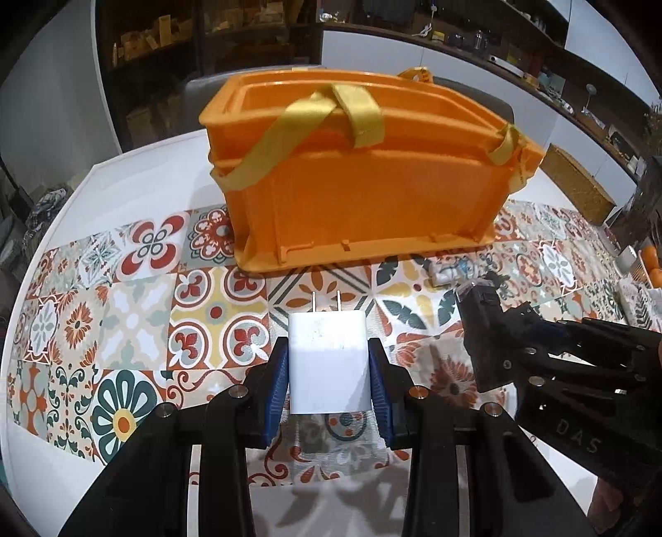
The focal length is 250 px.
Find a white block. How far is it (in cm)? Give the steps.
Position in the image: (329, 370)
Edge pixels: (289, 364), (368, 360)
Apparent size = √((368 - 289)² + (364 - 360)²) = 79 px
Actual size ≈ 3.4 cm
Depth = focal length × actual size / apparent size = 250 × 3.4 / 79 = 10.8 cm
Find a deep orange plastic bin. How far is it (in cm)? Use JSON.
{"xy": [428, 185], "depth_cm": 18.1}
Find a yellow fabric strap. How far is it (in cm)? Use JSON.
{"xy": [304, 114], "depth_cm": 11.1}
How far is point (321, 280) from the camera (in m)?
0.23
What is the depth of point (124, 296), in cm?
19.9
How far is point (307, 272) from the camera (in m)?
0.23
